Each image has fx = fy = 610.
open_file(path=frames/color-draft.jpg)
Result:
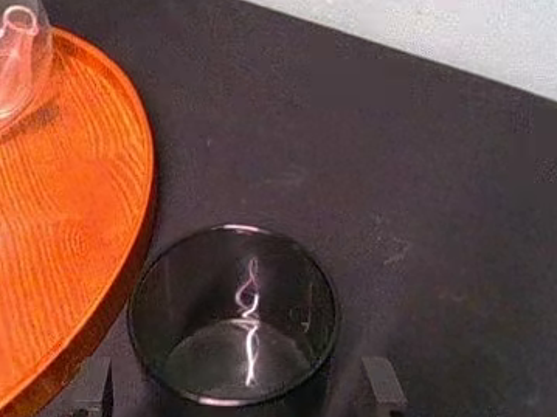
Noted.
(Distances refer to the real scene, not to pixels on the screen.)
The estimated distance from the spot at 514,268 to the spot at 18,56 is nine inches.
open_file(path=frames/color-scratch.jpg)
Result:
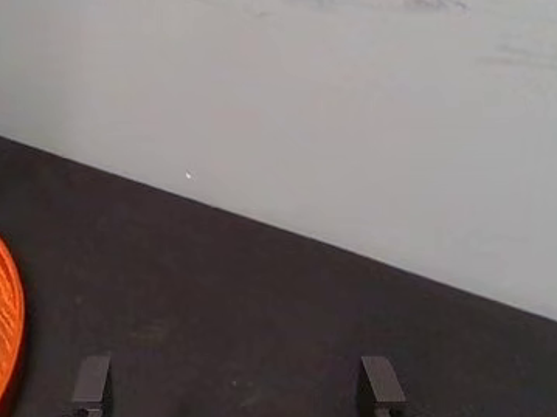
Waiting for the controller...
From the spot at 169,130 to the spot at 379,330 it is eight inches.
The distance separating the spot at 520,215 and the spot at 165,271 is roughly eight inches.
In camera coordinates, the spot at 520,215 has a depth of fourteen inches.
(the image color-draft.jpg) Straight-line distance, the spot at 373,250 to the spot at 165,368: four inches.
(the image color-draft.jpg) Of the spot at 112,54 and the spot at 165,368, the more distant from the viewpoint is the spot at 112,54.
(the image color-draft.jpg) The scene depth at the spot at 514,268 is eleven inches.
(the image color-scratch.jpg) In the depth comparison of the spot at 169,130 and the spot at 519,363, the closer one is the spot at 519,363.
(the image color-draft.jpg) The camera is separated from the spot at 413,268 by eleven inches.
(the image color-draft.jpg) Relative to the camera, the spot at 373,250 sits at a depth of eleven inches.
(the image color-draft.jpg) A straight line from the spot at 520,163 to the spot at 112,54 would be ten inches long.
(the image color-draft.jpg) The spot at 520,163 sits twelve inches from the camera.
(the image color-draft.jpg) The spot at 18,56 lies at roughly eleven inches from the camera.
